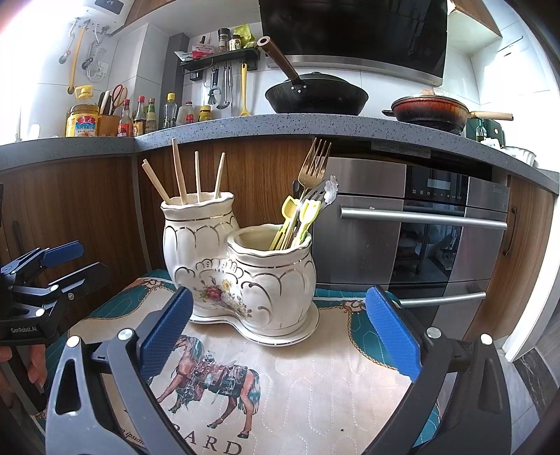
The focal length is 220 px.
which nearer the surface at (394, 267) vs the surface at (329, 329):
The surface at (329, 329).
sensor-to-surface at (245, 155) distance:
435 mm.
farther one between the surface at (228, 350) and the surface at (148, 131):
The surface at (148, 131).
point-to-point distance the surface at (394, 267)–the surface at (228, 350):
417 mm.
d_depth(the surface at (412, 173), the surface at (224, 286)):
186 mm.
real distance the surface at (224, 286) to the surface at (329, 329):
133 mm.
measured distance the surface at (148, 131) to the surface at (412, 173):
973 mm.
